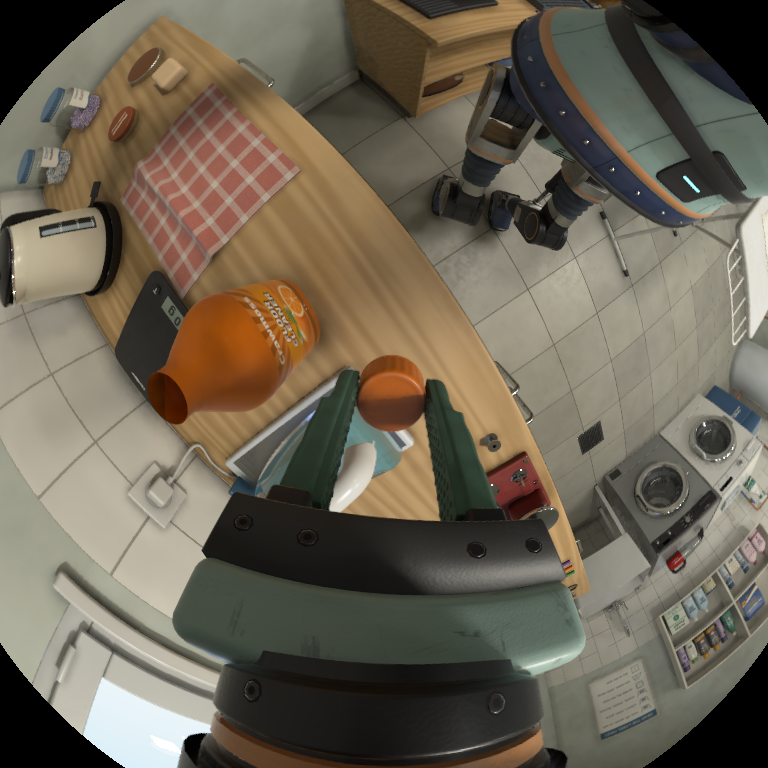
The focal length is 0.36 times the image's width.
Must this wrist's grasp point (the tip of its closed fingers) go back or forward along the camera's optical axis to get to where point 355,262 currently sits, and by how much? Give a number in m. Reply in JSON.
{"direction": "forward", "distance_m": 0.142}

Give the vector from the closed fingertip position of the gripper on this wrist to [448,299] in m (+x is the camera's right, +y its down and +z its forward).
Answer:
(0.074, -0.105, 0.158)

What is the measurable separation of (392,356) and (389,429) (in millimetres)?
42

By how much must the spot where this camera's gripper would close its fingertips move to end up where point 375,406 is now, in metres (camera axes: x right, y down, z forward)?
(-0.009, 0.010, -0.017)

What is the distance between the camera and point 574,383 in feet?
4.364

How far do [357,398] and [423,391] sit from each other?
3.6cm

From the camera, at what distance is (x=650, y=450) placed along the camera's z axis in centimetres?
142.7

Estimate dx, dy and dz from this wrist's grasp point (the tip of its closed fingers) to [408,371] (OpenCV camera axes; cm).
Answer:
(0.8, -0.8, -2.0)

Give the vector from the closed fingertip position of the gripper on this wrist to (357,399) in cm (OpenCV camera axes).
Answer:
(-1.9, 0.7, -1.8)

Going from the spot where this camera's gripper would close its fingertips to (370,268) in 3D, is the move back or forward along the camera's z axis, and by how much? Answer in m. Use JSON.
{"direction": "forward", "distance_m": 0.145}

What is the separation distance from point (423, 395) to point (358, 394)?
35 mm

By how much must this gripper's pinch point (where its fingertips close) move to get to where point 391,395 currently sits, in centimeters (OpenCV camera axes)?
(-0.1, 0.4, -2.0)

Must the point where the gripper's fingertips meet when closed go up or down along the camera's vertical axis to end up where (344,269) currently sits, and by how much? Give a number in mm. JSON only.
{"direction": "up", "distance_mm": 139}

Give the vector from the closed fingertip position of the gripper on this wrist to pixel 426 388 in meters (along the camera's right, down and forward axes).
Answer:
(0.020, 0.001, -0.011)

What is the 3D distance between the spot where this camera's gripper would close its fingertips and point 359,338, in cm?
19.5

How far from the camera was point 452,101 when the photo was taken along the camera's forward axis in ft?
2.519

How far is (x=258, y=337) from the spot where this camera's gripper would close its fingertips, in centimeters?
10.9

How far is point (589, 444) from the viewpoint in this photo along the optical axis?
1.506 metres

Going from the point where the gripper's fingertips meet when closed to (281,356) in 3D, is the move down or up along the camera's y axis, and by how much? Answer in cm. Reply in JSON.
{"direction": "up", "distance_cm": 2.5}

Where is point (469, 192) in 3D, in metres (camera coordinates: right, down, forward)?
(0.208, -0.466, 0.547)
